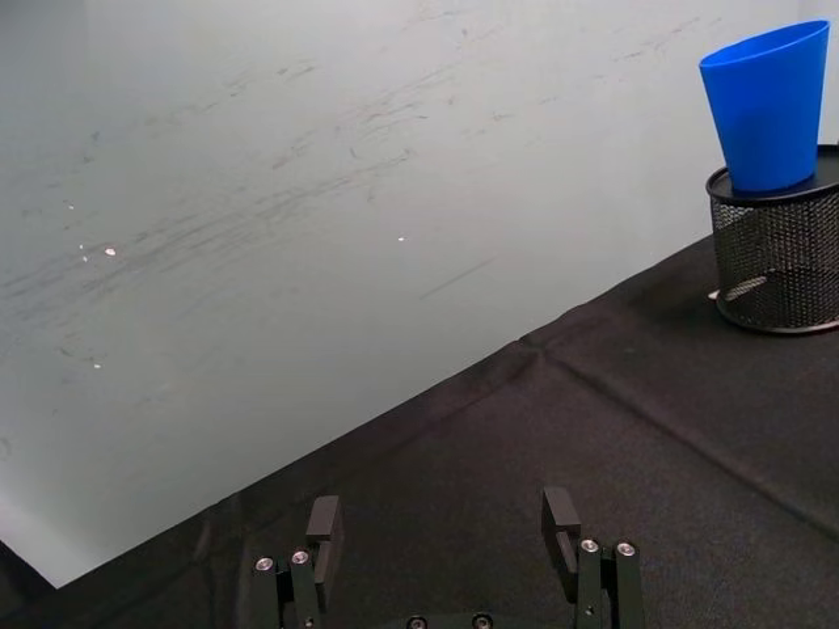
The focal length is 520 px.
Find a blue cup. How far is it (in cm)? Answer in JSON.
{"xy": [767, 112], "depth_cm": 28.8}
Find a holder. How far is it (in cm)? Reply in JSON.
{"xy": [780, 256], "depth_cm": 31.4}
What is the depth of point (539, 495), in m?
0.294
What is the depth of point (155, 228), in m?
0.596
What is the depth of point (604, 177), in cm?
78.1
